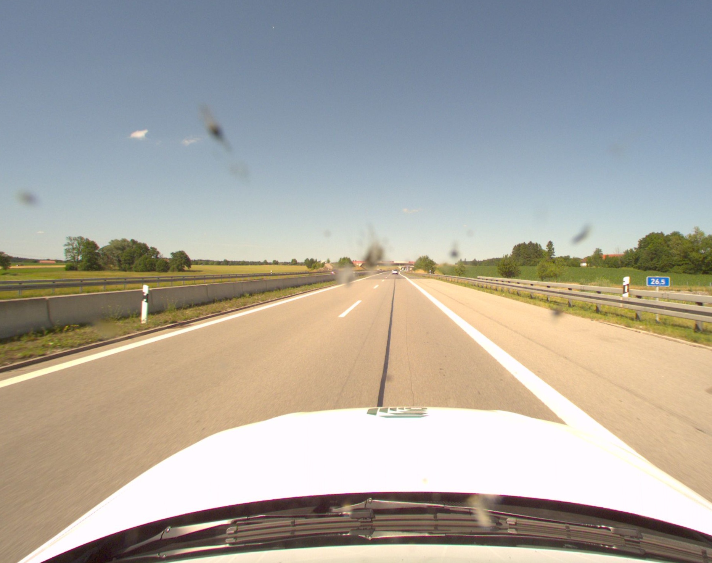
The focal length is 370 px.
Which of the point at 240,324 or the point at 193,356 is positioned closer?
the point at 193,356

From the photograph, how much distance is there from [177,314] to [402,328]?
751cm

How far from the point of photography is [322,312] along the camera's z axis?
13344 mm

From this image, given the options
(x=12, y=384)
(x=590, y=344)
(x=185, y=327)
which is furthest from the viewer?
(x=185, y=327)

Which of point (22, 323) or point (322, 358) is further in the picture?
point (22, 323)

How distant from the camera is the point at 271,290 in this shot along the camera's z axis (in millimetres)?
22976

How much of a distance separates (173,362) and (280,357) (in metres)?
1.79

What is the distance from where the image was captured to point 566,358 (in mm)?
5764

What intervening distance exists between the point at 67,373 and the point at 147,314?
5146mm

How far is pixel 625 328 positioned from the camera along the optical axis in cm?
833

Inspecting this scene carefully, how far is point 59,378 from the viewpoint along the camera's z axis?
19.3ft

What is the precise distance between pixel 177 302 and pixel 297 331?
6.15 meters

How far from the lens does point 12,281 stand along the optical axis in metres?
22.4

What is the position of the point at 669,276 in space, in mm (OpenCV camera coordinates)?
(8587, -132, 9292)

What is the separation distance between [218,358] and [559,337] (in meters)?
6.72

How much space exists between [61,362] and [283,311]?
7596 mm

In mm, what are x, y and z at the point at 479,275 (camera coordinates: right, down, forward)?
(9908, -472, 28471)

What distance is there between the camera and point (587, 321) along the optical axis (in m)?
9.68

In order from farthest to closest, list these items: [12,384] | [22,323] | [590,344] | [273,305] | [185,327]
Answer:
[273,305] → [185,327] → [22,323] → [590,344] → [12,384]

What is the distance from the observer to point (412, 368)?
226 inches

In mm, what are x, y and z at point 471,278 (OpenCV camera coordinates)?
(9838, -268, 30307)

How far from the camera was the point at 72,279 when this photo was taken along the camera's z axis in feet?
86.1

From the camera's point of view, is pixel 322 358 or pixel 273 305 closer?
pixel 322 358
